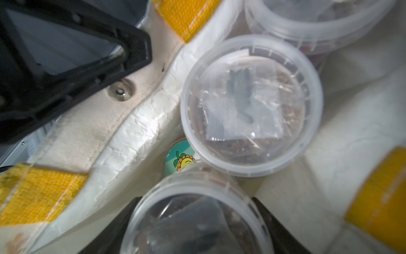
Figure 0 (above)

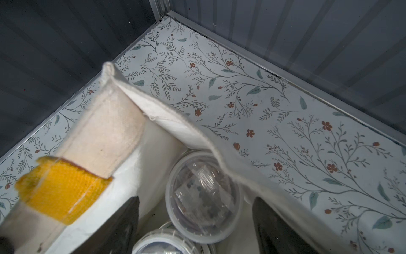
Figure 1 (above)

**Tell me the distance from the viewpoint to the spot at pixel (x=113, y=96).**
73 millimeters

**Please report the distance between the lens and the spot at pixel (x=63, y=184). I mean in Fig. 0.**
99 millimeters

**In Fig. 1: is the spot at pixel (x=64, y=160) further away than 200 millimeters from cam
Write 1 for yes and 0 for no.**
0

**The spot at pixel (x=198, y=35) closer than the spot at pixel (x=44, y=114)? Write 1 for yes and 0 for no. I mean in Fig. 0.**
0

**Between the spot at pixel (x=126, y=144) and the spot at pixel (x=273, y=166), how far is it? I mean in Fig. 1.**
257 millimeters

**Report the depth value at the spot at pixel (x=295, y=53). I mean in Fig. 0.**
63 millimeters

